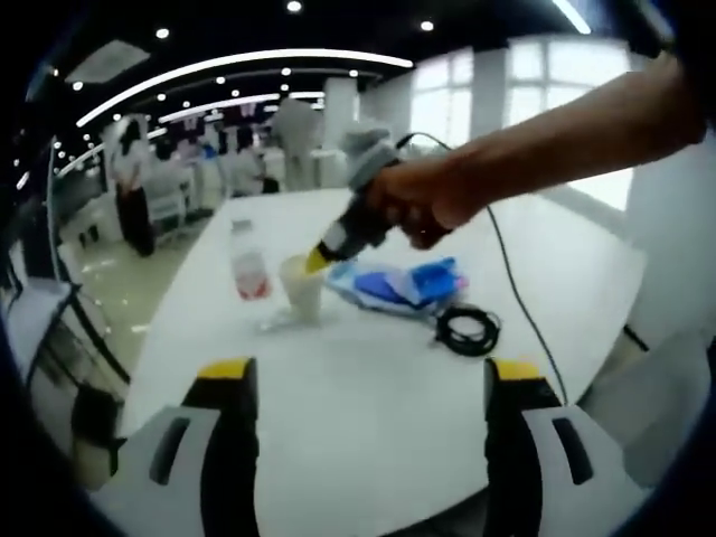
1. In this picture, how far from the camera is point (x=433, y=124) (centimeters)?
356.2 centimeters.
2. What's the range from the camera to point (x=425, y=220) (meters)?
0.227 meters.
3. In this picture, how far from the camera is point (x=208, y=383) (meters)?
0.072 meters.
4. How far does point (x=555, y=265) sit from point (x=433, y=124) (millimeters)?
3917 millimeters.
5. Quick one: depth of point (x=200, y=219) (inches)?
98.9 inches.
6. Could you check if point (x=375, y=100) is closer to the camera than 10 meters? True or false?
True.
